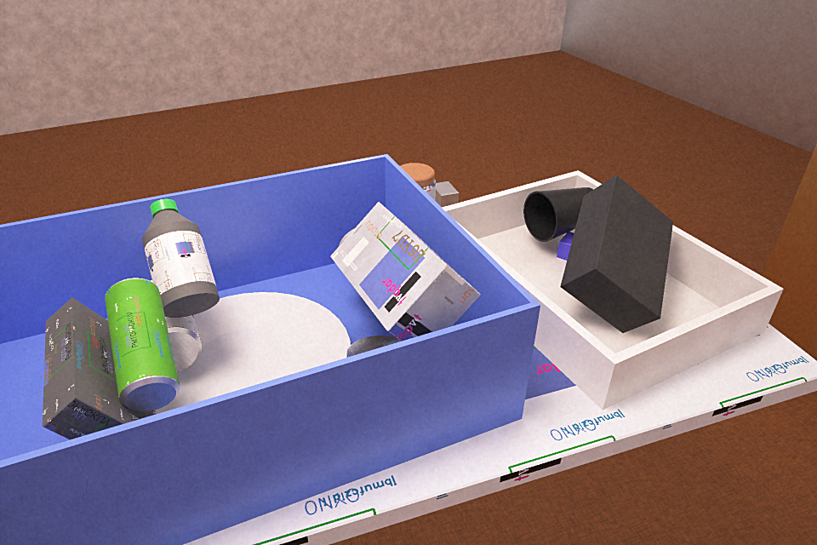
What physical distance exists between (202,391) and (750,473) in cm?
167.1

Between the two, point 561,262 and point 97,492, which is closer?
point 97,492

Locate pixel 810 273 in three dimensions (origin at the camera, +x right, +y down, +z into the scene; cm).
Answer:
(130.8, 0.4, 202.9)

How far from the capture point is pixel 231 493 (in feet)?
1.940

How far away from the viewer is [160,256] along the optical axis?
70.7 centimetres

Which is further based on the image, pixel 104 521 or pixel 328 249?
pixel 328 249

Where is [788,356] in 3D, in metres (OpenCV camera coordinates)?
(0.504, 0.111, 0.827)

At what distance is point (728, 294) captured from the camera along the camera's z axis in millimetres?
887

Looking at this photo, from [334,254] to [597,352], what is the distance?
33.0cm

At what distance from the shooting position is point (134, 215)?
0.814 meters

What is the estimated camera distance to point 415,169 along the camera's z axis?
3.285 ft

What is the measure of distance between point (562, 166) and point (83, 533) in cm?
322.6

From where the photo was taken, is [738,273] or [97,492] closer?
[97,492]

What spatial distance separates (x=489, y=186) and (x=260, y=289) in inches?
96.52

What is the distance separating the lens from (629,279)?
2.639ft

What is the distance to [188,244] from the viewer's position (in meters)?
0.718

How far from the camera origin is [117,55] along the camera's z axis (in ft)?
12.480
